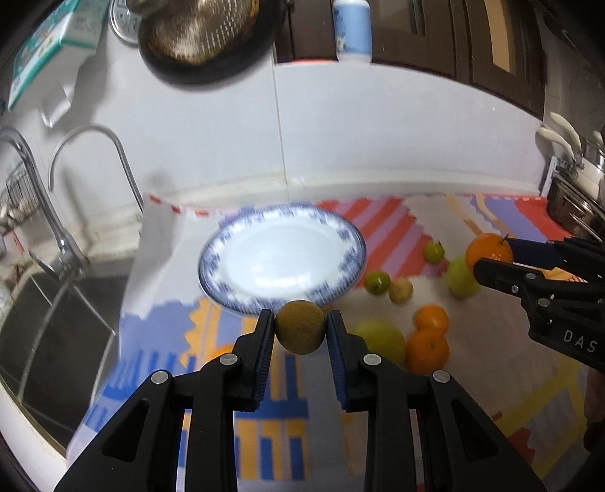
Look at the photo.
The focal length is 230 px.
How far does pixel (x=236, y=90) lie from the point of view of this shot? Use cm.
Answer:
I'd estimate 27.3 centimeters.
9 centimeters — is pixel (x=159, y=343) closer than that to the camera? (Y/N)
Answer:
N
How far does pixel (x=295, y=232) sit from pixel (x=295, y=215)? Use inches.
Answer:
Just about 1.6 inches.
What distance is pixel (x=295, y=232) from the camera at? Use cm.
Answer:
It's about 34.1 centimeters away.
